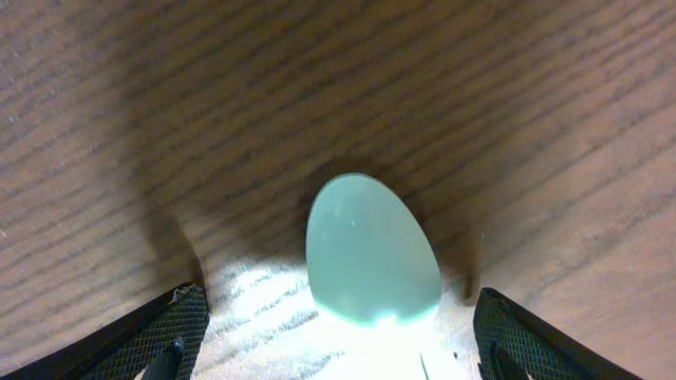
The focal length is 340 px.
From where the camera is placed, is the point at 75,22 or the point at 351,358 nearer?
the point at 75,22

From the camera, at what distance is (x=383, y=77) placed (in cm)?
8.1

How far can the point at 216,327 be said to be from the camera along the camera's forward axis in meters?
0.099

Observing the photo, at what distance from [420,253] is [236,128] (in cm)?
5.6

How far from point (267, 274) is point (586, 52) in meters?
0.097

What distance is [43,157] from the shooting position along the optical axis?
0.083 meters

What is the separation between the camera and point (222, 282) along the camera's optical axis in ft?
0.311

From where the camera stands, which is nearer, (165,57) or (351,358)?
(165,57)

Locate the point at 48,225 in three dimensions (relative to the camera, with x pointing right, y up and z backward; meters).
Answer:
(-0.074, -0.010, -0.088)

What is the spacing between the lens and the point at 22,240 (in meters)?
0.089

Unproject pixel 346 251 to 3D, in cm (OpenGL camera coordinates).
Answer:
(0.3, -1.6, -8.7)

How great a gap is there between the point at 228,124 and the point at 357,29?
3.7 cm

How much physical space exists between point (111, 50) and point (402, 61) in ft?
0.217

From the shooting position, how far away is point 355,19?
0.077 m

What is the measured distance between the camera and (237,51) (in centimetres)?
7.8

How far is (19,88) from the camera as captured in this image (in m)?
0.078

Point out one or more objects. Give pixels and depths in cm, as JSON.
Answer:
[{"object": "white spoon", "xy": [372, 248], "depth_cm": 8.6}]
